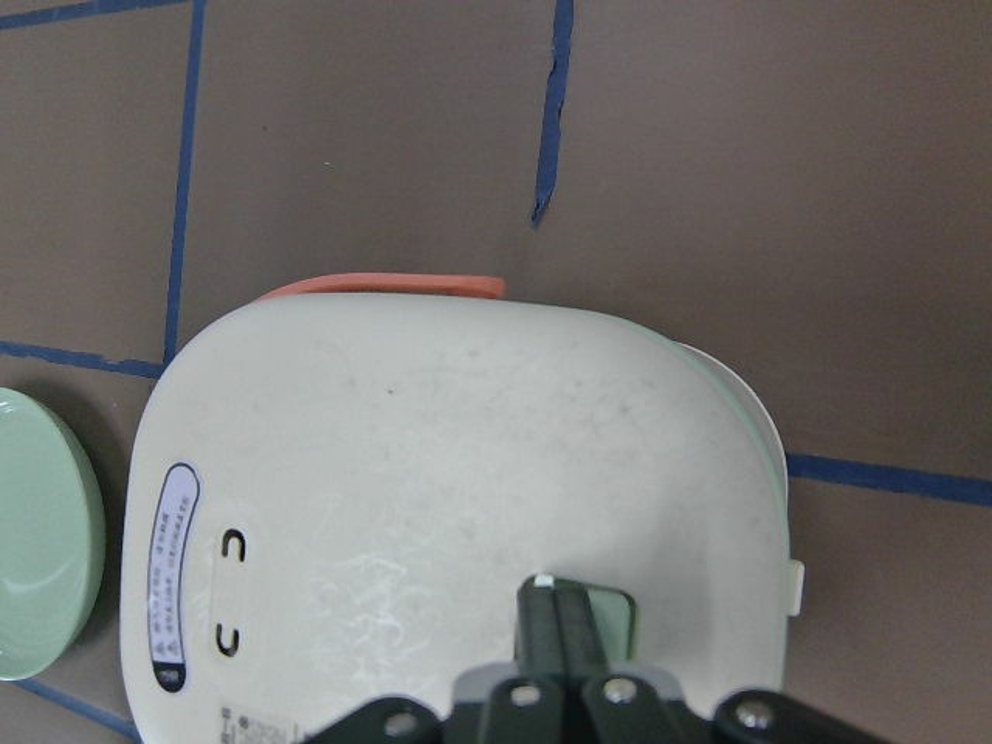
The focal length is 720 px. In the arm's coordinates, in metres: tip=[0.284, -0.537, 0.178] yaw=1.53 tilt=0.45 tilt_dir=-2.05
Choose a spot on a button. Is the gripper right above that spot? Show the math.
Button: at (614, 611)
Going straight down, the gripper lands at: (690, 523)
Gap right in the image ≈ 0.016 m (measured in the arm's xy plane; from this camera angle, the point appears left of the landing spot)
Gap up in the image ≈ 0.007 m (measured in the arm's xy plane; from this camera angle, the point appears below the landing spot)
Image right, in the arm's axes = (cos(yaw), sin(yaw)) = (cos(1.53), sin(1.53)) = (0.041, 0.999)
Image up, in the arm's axes = (-sin(yaw), cos(yaw)) = (-0.999, 0.041)
Move = gap right × image right + gap up × image up = 0.016 × (0.041, 0.999) + 0.007 × (-0.999, 0.041) = (-0.006, 0.016) m
New position = tip + move = (0.284, -0.537) + (-0.006, 0.016) = (0.278, -0.521) m
Length of the move = √((-0.006)² + 0.016²) = 0.017 m
Lined up (within 0.02 m)? 0.017 < 0.02, so yes
